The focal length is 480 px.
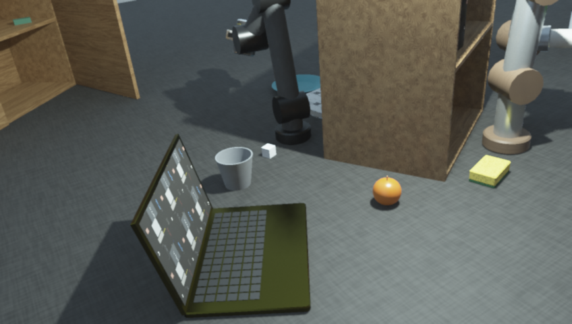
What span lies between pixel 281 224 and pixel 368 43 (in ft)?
1.411

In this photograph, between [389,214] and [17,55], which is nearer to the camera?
[389,214]

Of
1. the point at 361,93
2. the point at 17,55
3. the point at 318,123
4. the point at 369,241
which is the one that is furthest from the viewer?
the point at 17,55

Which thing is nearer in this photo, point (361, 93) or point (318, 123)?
point (361, 93)

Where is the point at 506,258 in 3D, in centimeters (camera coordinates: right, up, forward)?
(39.3, -17.2, 86.2)

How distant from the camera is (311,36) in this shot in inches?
93.45

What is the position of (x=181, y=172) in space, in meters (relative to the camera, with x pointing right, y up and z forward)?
(-0.203, -0.020, 0.936)

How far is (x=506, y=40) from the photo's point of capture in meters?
1.293

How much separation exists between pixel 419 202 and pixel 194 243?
48.1cm

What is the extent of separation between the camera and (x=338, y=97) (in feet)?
3.756

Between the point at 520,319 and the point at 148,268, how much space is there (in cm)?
64.6

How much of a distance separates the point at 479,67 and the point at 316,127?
49.0 cm

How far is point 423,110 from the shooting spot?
1.051 metres

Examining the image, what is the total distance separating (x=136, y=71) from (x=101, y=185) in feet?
3.219

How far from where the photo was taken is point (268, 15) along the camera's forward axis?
1257 millimetres

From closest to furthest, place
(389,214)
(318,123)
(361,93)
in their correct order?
(389,214) < (361,93) < (318,123)

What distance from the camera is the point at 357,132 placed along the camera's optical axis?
3.810 ft

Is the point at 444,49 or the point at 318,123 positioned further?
the point at 318,123

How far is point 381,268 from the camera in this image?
0.866 metres

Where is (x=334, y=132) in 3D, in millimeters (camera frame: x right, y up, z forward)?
(119, 72, 1196)

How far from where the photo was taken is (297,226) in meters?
0.979

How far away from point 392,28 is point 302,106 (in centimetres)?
36.7

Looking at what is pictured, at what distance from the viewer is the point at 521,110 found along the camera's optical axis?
1.156 meters
